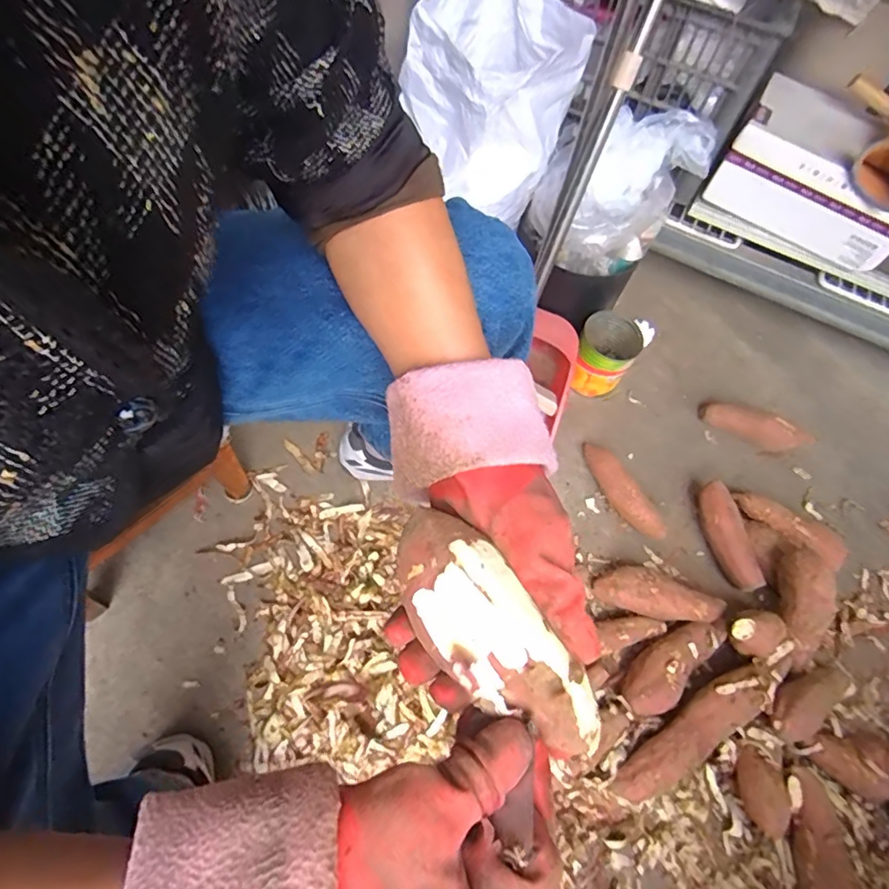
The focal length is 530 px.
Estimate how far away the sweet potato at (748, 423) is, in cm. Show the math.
Edge pixels: (703, 401), (801, 445)
True span ≈ 18.7 cm
Span in the image = √((801 - 703)² + (445 - 401)²) = 107 px
Distance from the camera = focal length · true span / span in the image = 530 · 18.7 / 107 = 92.6 cm
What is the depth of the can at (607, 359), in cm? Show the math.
Edge pixels: (622, 316), (585, 397)
True span ≈ 15.5 cm
Span in the image = √((622 - 585)² + (397 - 316)²) = 89 px
Distance from the camera = focal length · true span / span in the image = 530 · 15.5 / 89 = 92.3 cm
